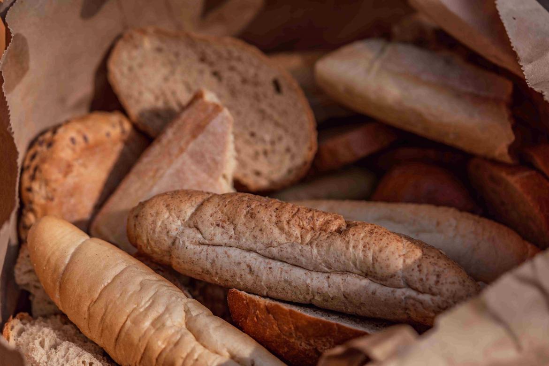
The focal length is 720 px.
how much further back is the spot at column 31, row 163 compared to the crusty baguette @ column 297, row 255
Reply in plain English.
Answer:
It's 63 millimetres deeper.
Looking at this photo, what's the depth of the round bread slice @ column 236, row 86? Reply in plain English.
Answer:
Roughly 457 millimetres from the viewpoint.
What's the depth to the spot at column 85, row 175? Reply in plain English.
Answer:
It's roughly 412 millimetres from the lens.
Along the viewing direction, how far away is the spot at column 330, row 249? Reply in plain English.
Answer:
327 millimetres, roughly.
